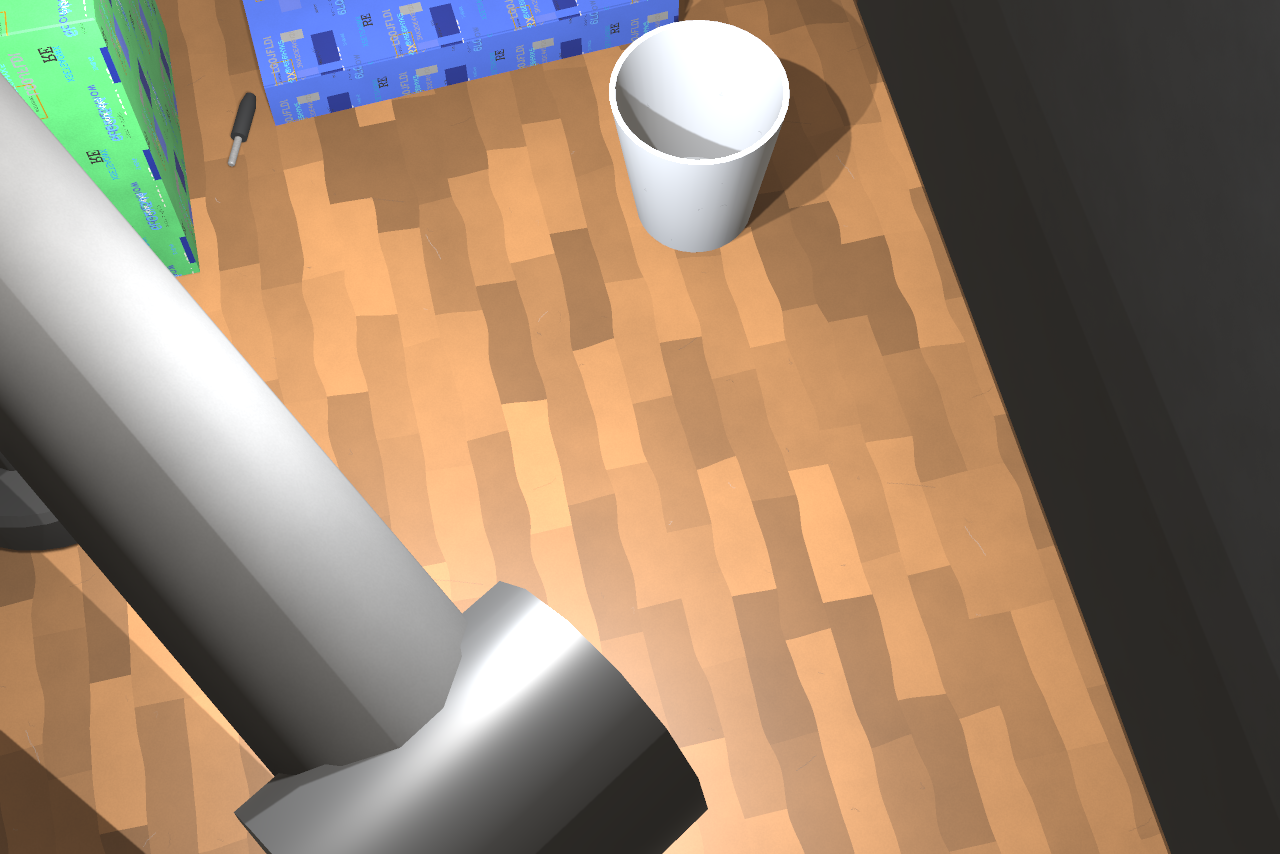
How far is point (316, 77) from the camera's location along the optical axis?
94.2cm

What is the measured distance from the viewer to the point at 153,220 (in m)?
0.876

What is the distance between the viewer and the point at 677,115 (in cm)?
92.5

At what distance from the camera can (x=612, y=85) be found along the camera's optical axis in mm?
859

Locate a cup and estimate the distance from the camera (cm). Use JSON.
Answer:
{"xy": [697, 117], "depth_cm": 92.8}

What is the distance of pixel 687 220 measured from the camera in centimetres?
89.4

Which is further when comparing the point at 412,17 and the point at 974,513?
the point at 412,17

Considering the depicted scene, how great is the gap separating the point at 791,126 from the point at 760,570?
0.862 ft

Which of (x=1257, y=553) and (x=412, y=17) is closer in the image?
(x=412, y=17)

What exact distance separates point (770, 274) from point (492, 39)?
0.654 feet

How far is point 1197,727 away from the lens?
1.183 meters

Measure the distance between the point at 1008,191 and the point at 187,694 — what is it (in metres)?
0.771

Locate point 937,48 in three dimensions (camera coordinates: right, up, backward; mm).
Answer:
(241, 306, -1433)

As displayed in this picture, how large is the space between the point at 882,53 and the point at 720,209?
76.3 cm

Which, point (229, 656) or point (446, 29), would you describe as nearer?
point (229, 656)

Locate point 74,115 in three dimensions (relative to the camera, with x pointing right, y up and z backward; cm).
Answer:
(-25.4, 14.0, -79.5)

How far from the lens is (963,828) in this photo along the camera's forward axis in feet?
2.591

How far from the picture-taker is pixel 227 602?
0.525 meters
